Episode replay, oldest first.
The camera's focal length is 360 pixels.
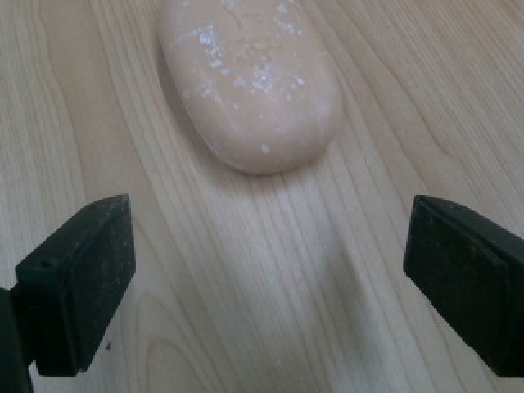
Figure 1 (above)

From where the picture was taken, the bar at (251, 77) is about twelve centimetres away.
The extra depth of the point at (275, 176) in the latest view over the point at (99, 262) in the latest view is six centimetres.
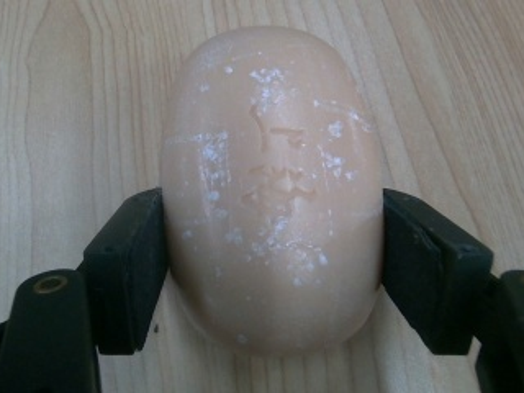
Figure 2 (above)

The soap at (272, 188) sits seven centimetres from the camera.
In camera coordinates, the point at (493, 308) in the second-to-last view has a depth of seven centimetres.
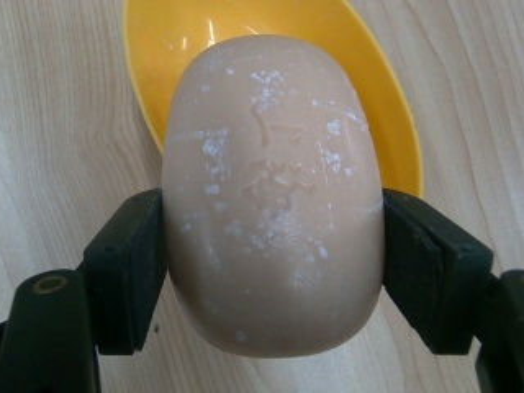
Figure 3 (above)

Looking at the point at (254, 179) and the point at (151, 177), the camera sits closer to the point at (254, 179).
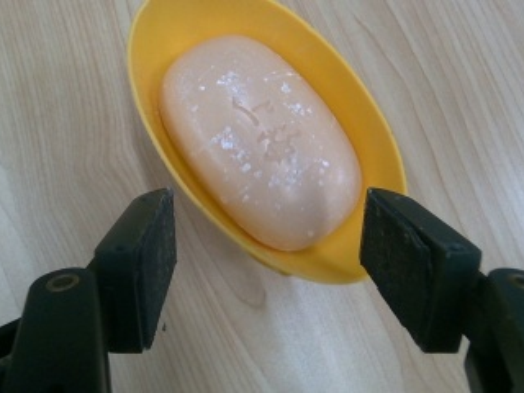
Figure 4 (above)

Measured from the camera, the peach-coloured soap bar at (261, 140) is fourteen centimetres away.
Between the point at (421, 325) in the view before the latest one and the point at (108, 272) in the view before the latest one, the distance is six centimetres.
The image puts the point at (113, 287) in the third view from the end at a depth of six centimetres.
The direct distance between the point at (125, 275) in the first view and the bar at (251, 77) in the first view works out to seven centimetres.
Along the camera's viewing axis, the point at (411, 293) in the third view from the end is eight centimetres out.
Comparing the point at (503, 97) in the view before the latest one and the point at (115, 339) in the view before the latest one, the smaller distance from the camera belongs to the point at (115, 339) in the view before the latest one.
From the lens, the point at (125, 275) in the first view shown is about nine centimetres away.
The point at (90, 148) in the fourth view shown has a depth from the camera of seventeen centimetres.
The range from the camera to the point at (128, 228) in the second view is seven centimetres.
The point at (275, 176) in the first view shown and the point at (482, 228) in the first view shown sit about seven centimetres from each other.
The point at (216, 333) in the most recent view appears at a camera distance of sixteen centimetres.
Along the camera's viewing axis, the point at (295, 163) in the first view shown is thirteen centimetres out.
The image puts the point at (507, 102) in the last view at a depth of twenty centimetres.
